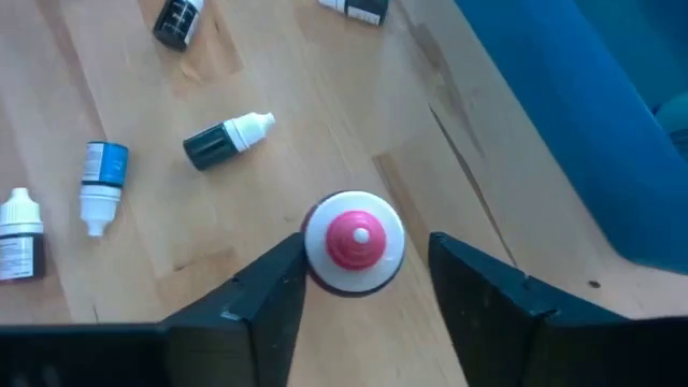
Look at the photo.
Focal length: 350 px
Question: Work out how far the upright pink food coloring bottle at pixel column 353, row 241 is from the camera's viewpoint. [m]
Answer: 0.090

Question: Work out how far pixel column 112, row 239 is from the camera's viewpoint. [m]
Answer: 0.184

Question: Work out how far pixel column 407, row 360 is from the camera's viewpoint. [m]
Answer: 0.175

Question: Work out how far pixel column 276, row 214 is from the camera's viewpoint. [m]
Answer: 0.187

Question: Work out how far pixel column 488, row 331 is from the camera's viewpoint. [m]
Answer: 0.072

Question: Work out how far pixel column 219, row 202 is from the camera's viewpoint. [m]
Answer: 0.188

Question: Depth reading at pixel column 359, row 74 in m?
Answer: 0.202

